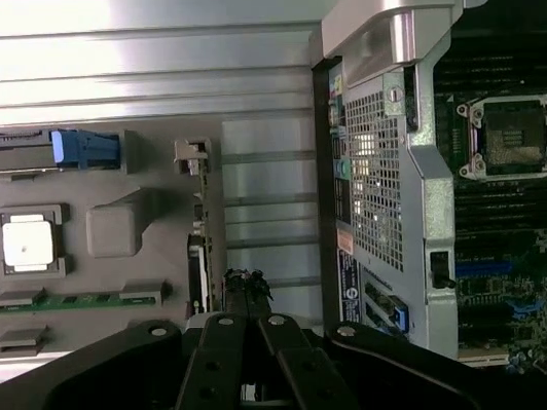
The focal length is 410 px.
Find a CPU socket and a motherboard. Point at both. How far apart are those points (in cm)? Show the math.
CPU socket: pixel (510, 127), depth ≈ 36.1 cm
Motherboard: pixel (495, 81), depth ≈ 35.9 cm
Gap across the image ≈ 4.4 cm
Depth gap = 36.1 - 35.9 = 0.2 cm
Distance = √(gap across the image² + depth gap²) = √(4.4² + 0.2²) = 4.4 cm
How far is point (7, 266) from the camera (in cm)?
35.3
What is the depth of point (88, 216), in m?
0.23
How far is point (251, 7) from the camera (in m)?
0.37
